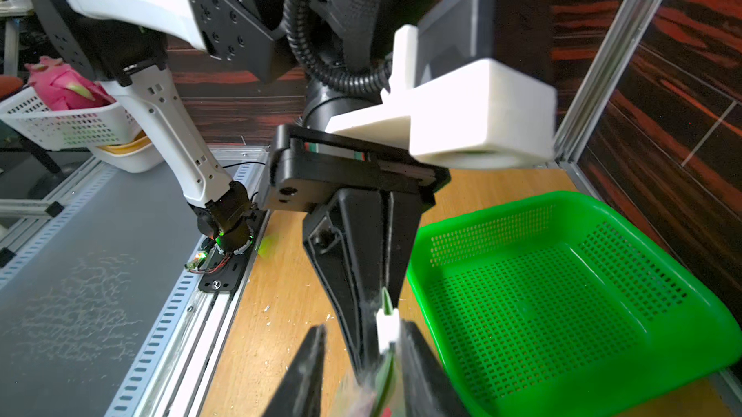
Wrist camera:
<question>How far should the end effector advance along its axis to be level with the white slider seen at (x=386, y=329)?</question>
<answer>0.015 metres</answer>
